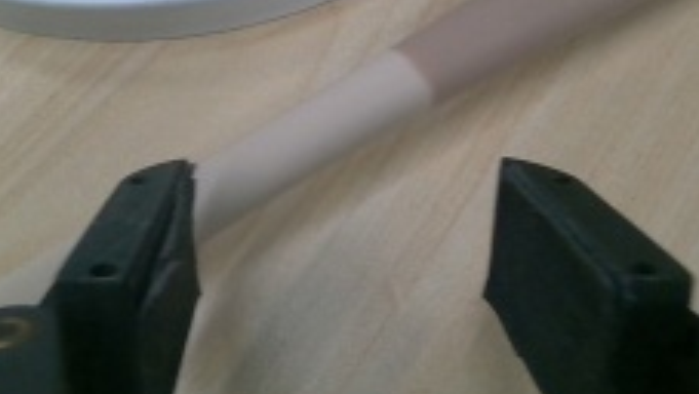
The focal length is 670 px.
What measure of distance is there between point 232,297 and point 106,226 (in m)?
0.05

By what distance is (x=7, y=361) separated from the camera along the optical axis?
0.197ft

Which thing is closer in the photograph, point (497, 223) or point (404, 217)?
point (497, 223)

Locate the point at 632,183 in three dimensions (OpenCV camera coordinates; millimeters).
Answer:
(56, -3, 139)

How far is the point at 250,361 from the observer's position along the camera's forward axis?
12.2cm

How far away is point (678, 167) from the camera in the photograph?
0.14 m

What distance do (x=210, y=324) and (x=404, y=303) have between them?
0.04m

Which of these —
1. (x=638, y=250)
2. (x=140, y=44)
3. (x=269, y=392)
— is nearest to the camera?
(x=638, y=250)

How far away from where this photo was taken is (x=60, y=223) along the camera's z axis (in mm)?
129

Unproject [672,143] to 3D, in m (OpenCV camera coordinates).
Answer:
(0.065, -0.011, 0.143)

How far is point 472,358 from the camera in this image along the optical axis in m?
0.12

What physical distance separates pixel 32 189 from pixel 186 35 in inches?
1.84

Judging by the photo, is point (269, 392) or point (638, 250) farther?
point (269, 392)

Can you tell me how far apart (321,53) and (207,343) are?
0.217 ft

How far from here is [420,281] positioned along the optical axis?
13.0 centimetres

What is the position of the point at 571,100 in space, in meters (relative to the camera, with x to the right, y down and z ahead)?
(0.046, -0.021, 0.145)

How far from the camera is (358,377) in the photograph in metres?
0.12

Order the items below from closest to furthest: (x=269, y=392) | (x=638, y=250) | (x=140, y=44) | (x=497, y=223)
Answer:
(x=638, y=250) < (x=497, y=223) < (x=269, y=392) < (x=140, y=44)

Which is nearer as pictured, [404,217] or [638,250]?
[638,250]

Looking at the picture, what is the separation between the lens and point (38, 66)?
5.55 inches

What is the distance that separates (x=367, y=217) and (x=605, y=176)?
48mm

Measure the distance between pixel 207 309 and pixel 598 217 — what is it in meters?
0.07

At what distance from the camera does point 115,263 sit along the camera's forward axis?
0.07 meters
